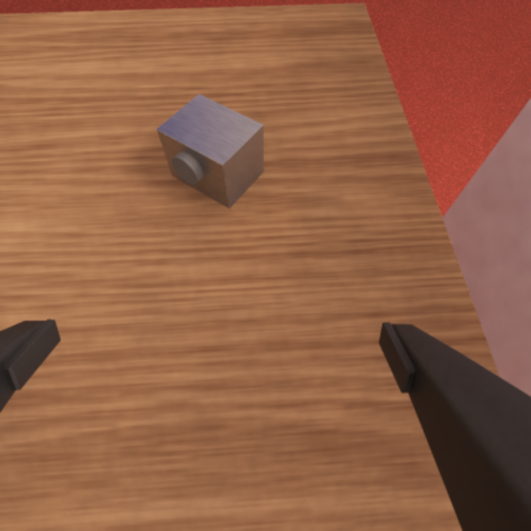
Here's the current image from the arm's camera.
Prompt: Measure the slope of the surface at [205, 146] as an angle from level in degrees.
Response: About 0°

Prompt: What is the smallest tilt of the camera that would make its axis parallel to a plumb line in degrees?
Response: About 28°

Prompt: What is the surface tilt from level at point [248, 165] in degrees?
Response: About 90°

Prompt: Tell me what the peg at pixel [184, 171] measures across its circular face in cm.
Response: About 2.5 centimeters

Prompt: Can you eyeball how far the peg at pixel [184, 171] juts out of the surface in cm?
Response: About 0.7 centimeters

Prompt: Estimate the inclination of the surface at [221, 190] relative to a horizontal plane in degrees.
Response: About 90°

